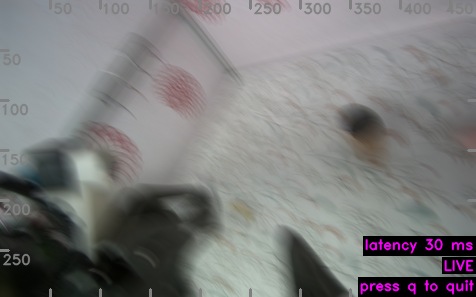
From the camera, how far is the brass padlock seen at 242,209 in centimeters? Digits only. 44
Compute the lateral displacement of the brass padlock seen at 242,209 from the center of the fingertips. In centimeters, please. right: 2
